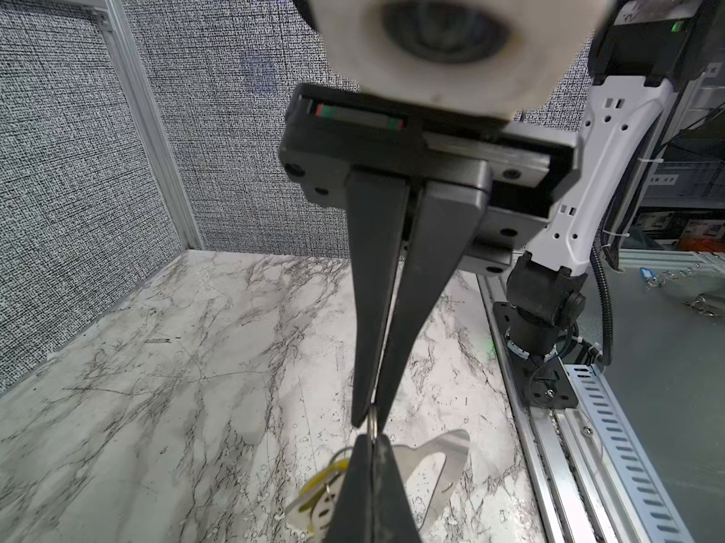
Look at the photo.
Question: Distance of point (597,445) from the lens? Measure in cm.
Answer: 34.4 cm

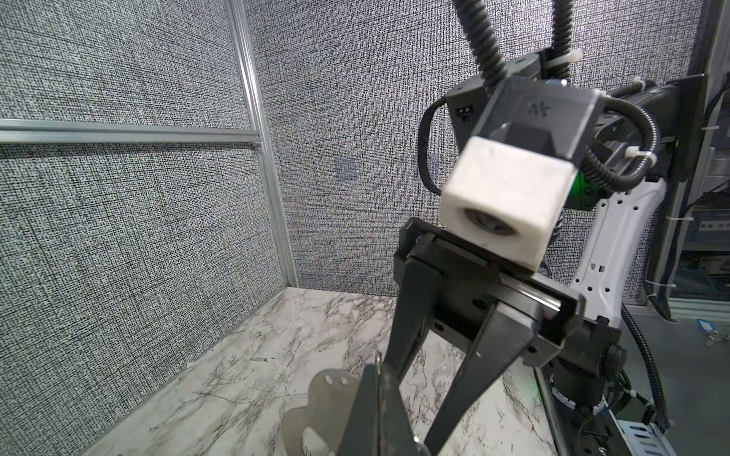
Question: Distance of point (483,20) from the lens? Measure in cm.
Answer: 9.7 cm

